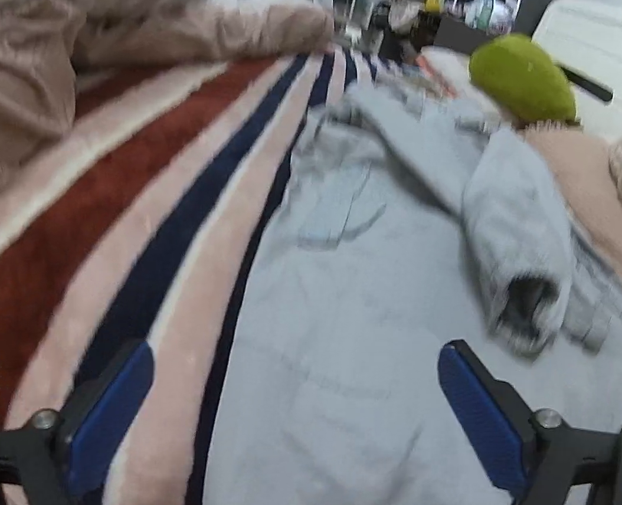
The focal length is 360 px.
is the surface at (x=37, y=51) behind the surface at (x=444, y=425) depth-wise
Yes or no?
Yes.
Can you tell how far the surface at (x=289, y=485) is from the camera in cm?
13.7 cm.
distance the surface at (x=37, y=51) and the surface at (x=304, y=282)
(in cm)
35.4 cm.
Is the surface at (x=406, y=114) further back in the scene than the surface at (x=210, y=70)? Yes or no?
No.
